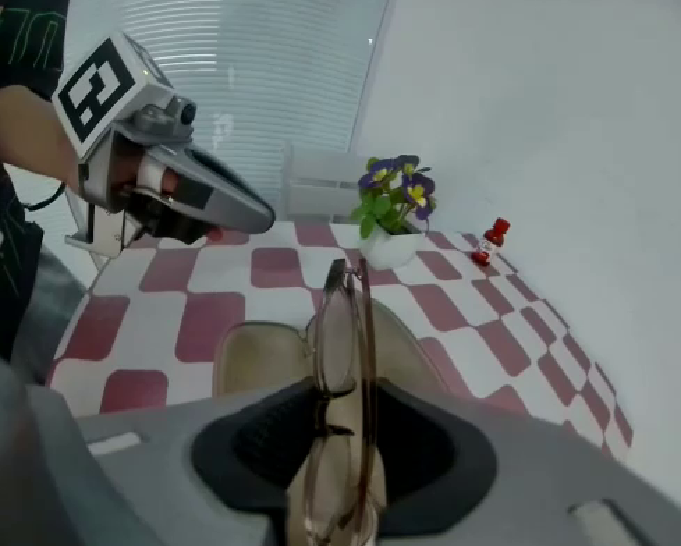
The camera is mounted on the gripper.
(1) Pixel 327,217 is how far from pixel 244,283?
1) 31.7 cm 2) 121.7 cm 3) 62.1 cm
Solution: 3
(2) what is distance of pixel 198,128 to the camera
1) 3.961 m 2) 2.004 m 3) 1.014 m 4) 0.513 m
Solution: 4
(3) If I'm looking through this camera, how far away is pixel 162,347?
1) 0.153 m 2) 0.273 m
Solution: 1
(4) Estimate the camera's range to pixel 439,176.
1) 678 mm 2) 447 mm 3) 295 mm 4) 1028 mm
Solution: 1
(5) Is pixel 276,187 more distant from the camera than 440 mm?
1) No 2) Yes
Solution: 2
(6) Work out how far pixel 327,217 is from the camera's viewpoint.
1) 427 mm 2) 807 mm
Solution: 2
